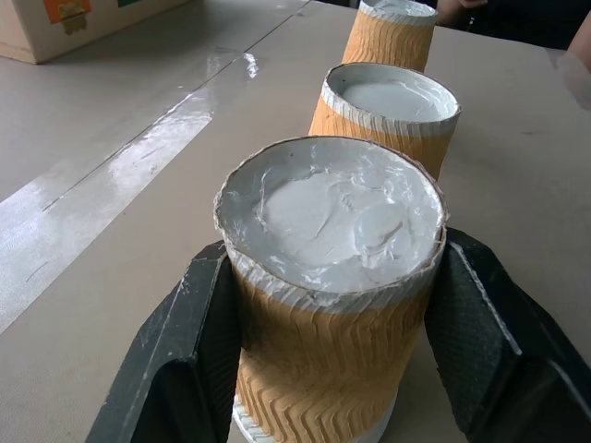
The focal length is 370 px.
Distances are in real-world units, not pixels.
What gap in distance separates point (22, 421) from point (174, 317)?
0.10 m

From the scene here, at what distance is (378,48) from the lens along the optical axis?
0.765ft

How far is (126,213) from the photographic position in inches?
7.71

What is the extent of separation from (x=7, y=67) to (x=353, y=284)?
374mm

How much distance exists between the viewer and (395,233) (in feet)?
0.27

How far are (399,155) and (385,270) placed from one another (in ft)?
0.13

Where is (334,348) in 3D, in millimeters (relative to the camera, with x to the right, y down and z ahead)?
(8, 25, 73)

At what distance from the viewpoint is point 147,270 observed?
0.557 ft

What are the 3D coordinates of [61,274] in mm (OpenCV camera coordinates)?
(-107, 23, 163)

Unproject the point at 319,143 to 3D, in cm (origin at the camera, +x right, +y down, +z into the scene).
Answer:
(0.7, -2.3, 10.5)

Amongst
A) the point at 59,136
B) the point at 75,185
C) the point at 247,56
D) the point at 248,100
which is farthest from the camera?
the point at 247,56

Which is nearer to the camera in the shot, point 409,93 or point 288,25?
point 409,93

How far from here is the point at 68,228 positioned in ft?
0.60

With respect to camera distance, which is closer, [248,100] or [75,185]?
[75,185]

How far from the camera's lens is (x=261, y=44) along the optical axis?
399 mm

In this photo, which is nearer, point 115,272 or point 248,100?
point 115,272

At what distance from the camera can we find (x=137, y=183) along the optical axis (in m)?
0.21

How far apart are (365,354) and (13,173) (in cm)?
23.2

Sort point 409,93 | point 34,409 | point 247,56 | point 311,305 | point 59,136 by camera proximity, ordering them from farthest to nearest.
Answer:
point 247,56 → point 59,136 → point 409,93 → point 34,409 → point 311,305

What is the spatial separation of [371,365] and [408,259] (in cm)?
2.5

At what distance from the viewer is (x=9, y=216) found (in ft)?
0.61

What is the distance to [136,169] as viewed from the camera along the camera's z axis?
22.5 centimetres

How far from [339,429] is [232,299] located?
1.77 inches
